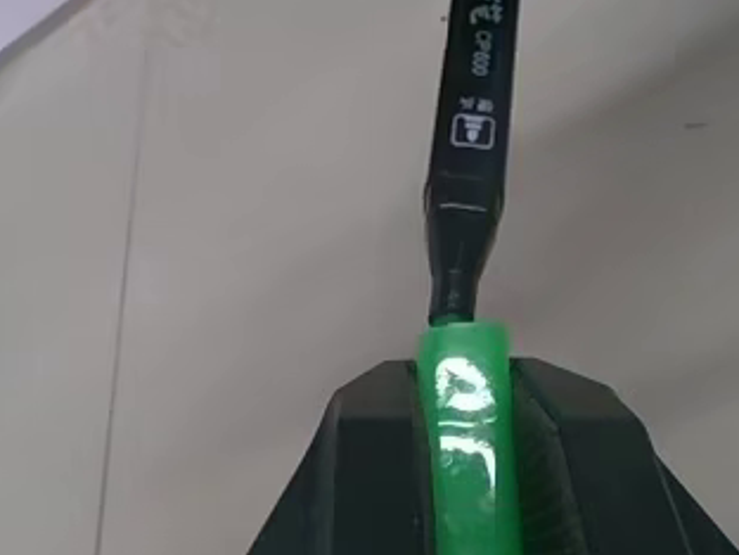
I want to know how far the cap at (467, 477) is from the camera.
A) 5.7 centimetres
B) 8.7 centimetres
B
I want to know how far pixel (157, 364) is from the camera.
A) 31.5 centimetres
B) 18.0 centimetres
A
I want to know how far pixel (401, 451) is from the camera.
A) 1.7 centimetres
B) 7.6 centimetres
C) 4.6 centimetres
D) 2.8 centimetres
B
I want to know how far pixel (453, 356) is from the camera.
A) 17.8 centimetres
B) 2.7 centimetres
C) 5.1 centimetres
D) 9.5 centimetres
D
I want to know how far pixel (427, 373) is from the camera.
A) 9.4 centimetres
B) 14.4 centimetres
A
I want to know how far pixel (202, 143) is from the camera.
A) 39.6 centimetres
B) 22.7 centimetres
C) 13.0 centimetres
A
